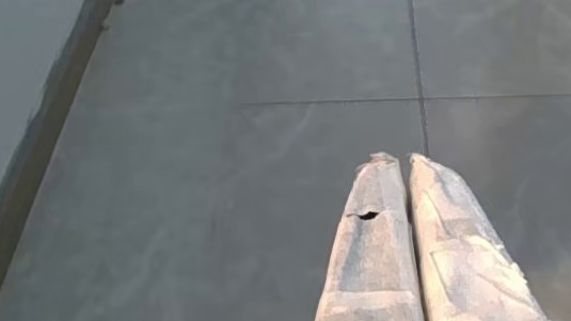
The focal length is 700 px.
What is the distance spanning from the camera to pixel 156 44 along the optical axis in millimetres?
1365

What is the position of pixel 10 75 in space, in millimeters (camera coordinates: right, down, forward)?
(-398, -122, 1065)

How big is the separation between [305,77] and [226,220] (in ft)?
1.14

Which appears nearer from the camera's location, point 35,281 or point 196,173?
point 35,281

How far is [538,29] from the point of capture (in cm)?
129.4

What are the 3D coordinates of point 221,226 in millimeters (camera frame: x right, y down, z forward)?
(-91, 98, 1020)

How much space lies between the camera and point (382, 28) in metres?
1.34

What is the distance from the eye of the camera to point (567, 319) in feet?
2.78

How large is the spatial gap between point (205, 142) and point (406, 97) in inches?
13.60

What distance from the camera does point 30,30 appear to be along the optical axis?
1137 mm

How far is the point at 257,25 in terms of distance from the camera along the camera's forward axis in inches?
54.52

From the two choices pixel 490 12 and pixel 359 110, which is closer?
pixel 359 110

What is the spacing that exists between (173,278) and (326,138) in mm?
343

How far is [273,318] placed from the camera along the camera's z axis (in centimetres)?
89.7

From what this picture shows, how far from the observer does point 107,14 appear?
1.45m

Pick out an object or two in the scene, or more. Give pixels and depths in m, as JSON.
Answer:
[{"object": "hallway", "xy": [566, 13], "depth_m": 1.325}]

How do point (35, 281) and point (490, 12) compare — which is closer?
point (35, 281)

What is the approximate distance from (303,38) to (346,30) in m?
0.08
